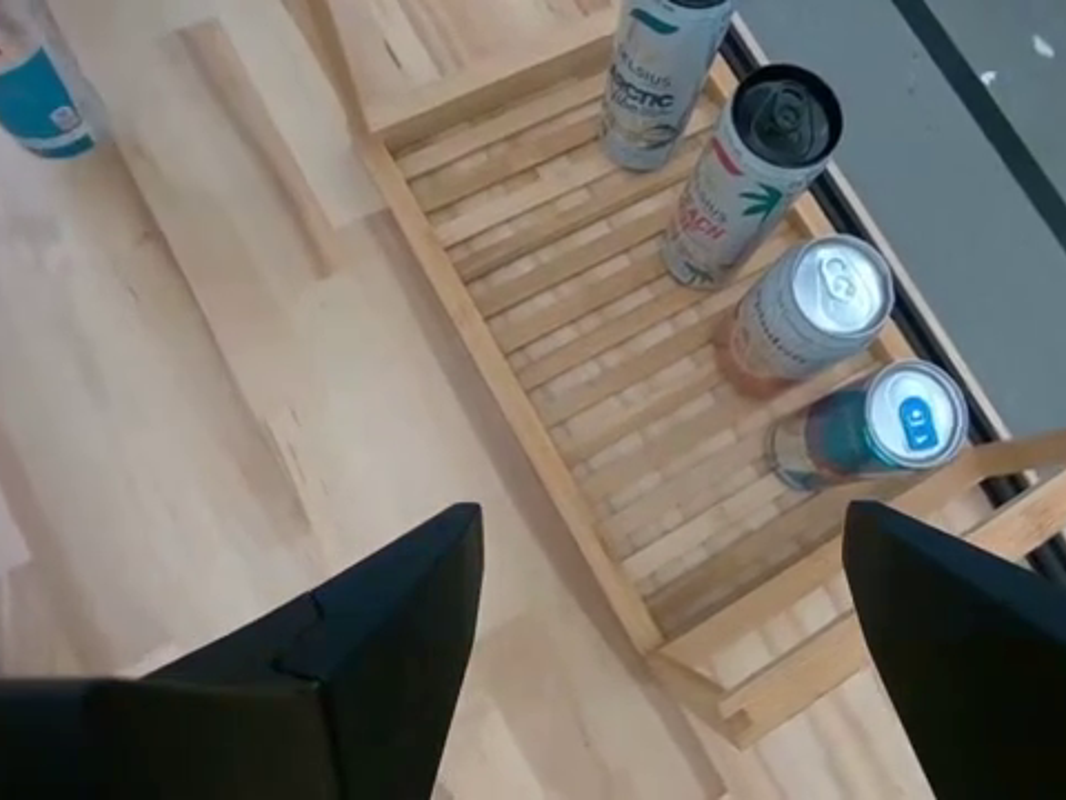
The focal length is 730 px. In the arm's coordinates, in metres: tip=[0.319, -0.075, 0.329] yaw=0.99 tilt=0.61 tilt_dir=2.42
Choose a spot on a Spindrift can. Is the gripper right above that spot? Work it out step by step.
Spindrift can: pixel (760, 163)
Spot straight below the gripper: (565, 573)
Offset right in the image ≈ 0.080 m
Offset up in the image ≈ 0.183 m
Image right, in the arm's axes = (cos(yaw), sin(yaw)) = (cos(0.99), sin(0.99)) = (0.549, 0.836)
Image up, in the arm's axes = (-sin(yaw), cos(yaw)) = (-0.836, 0.549)
Move = offset right × image right + offset up × image up = 0.080 × (0.549, 0.836) + 0.183 × (-0.836, 0.549) = (-0.109, 0.167) m
Goal = tip + move = (0.319, -0.075) + (-0.109, 0.167) = (0.210, 0.092) m
Length of the move = √((-0.109)² + 0.167²) = 0.199 m
Lined up (within 0.02 m)? 0.199 ≥ 0.02, so no
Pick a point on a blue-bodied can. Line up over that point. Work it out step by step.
Blue-bodied can: pixel (885, 425)
Spot straight below the gripper: (565, 573)
Offset right in the image ≈ 0.142 m
Offset up in the image ≈ 0.066 m
Image right, in the arm's axes = (cos(yaw), sin(yaw)) = (cos(0.99), sin(0.99)) = (0.549, 0.836)
Image up, in the arm's axes = (-sin(yaw), cos(yaw)) = (-0.836, 0.549)
Move = offset right × image right + offset up × image up = 0.142 × (0.549, 0.836) + 0.066 × (-0.836, 0.549) = (0.023, 0.155) m
Goal = tip + move = (0.319, -0.075) + (0.023, 0.155) = (0.342, 0.080) m
Length of the move = √(0.023² + 0.155²) = 0.157 m
Lined up before the move (within 0.02 m)? 0.157 ≥ 0.02, so no
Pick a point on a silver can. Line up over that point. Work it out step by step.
Silver can: pixel (811, 314)
Spot straight below the gripper: (565, 573)
Offset right in the image ≈ 0.113 m
Offset up in the image ≈ 0.122 m
Image right, in the arm's axes = (cos(yaw), sin(yaw)) = (cos(0.99), sin(0.99)) = (0.549, 0.836)
Image up, in the arm's axes = (-sin(yaw), cos(yaw)) = (-0.836, 0.549)
Move = offset right × image right + offset up × image up = 0.113 × (0.549, 0.836) + 0.122 × (-0.836, 0.549) = (-0.040, 0.161) m
Goal = tip + move = (0.319, -0.075) + (-0.040, 0.161) = (0.279, 0.086) m
Length of the move = √((-0.040)² + 0.161²) = 0.166 m
Lined up before the move (within 0.02 m)? 0.166 ≥ 0.02, so no
